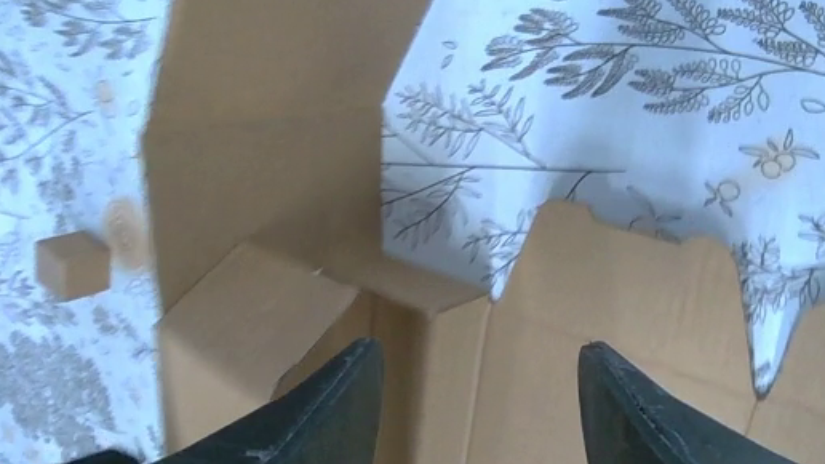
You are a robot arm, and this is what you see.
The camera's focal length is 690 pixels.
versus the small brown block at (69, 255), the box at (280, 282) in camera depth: closer
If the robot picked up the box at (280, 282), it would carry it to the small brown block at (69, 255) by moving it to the left in the frame.
